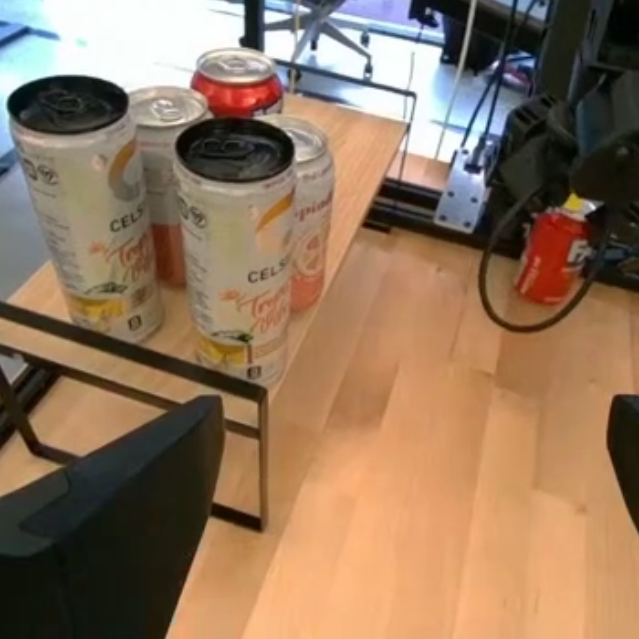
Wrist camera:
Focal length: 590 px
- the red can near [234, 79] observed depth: 15.1 inches
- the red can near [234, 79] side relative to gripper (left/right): left
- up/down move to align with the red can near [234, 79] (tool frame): up by 2.7 inches
